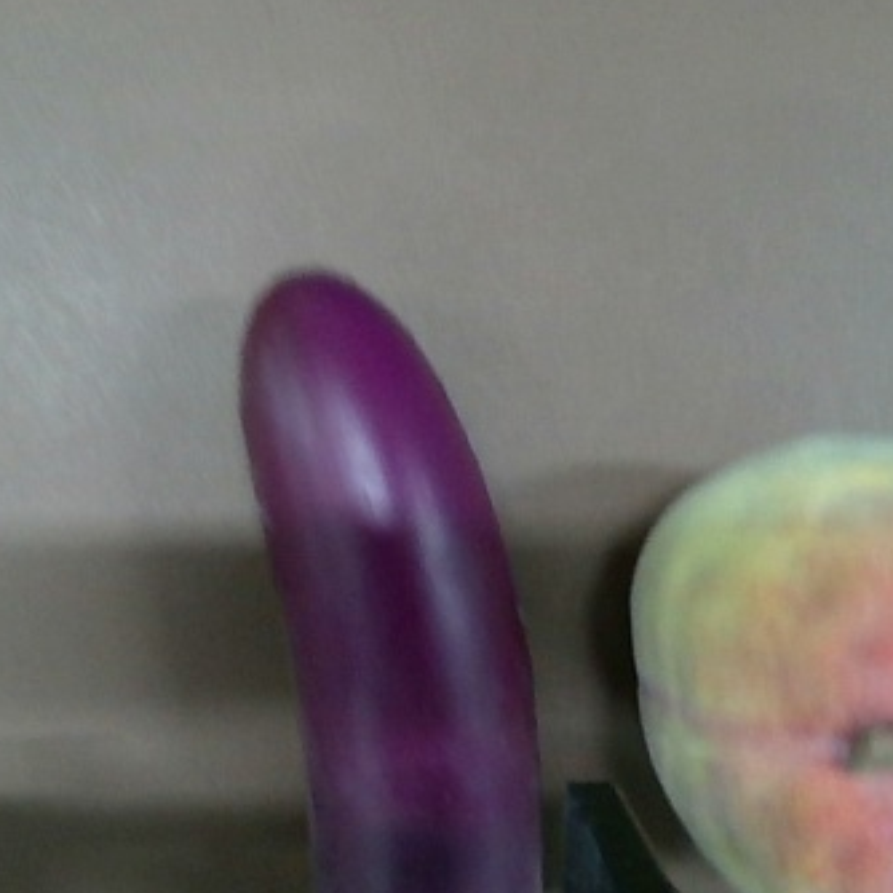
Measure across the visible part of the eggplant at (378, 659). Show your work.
Real span ≈ 3.8 cm
Endpoints: (296, 670), (524, 642)
Span in pixels = sqrt((524 - 296)^2 + (670 - 642)^2) = 230 px
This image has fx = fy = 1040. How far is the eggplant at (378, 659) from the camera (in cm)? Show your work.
Distance from the camera = focal length * real span / span in pixels = 1040 * 3.8 / 230 = 17.2 cm
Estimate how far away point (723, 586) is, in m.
0.16
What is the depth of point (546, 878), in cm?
20.0
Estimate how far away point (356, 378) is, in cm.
16.6
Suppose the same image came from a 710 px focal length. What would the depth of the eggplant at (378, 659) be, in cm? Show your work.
Distance from the camera = focal length * real span / span in pixels = 710 * 3.8 / 230 = 11.7 cm
